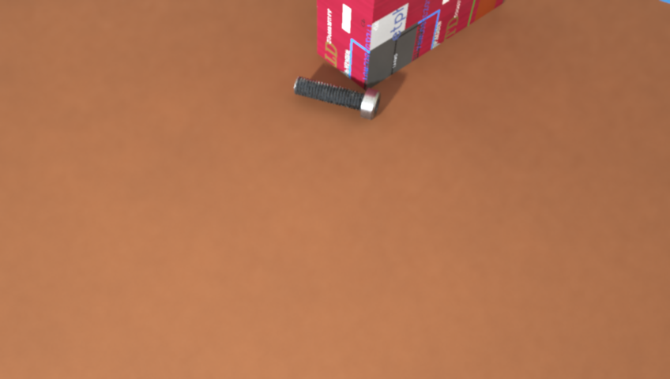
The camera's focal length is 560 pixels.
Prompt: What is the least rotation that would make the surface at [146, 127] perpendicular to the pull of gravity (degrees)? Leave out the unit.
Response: 0

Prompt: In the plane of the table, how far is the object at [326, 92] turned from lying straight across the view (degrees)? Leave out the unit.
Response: 19

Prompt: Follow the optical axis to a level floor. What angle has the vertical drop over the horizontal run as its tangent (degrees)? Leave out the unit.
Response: 54

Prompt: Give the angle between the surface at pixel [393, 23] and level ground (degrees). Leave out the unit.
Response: 90

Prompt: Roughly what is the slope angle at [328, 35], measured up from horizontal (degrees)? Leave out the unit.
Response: 90

